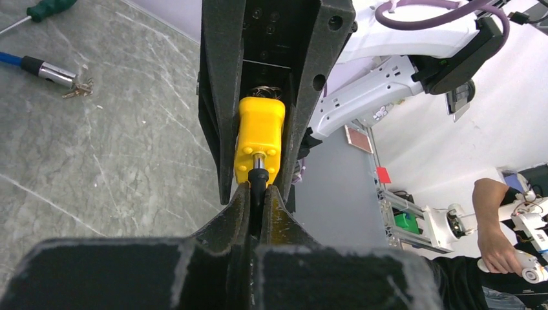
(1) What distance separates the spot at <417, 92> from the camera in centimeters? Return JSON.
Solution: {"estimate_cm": 42.9}
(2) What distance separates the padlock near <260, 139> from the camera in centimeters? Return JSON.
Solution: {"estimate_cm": 15.0}
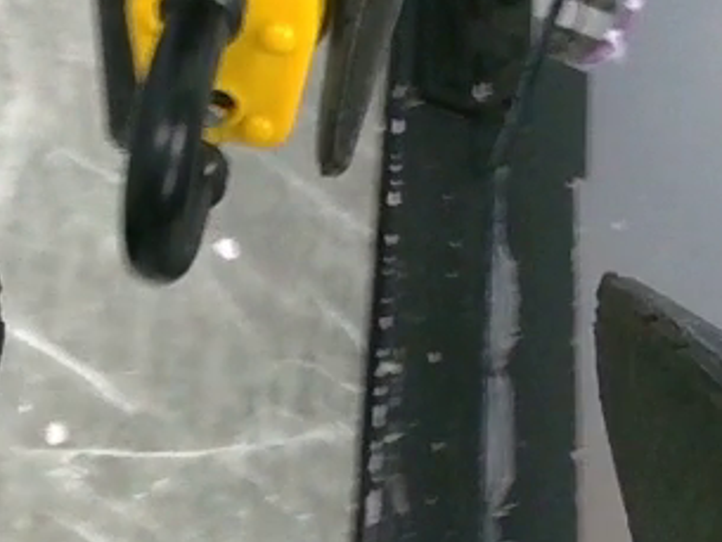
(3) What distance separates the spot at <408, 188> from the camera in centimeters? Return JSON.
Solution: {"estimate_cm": 50.6}
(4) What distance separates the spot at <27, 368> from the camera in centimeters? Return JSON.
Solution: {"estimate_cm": 40.0}
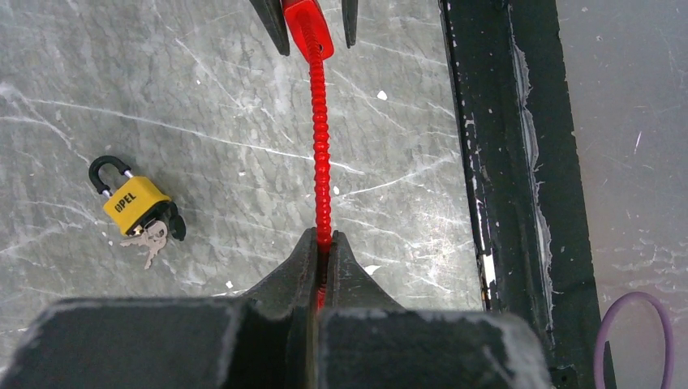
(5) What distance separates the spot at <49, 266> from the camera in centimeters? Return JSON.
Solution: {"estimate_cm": 33.8}
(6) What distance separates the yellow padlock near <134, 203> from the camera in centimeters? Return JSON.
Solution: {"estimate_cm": 31.5}
